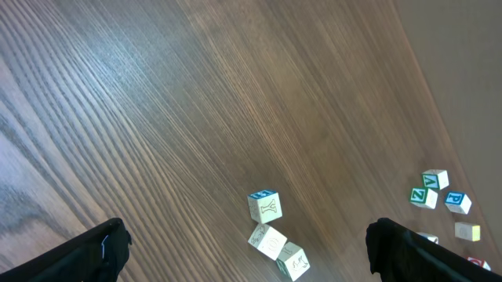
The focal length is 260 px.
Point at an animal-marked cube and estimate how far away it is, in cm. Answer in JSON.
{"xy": [263, 202], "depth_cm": 29.8}
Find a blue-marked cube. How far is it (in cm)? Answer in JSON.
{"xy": [457, 200], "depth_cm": 49.7}
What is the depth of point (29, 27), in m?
0.234
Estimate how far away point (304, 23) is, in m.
0.376
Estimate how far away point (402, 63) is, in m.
0.475
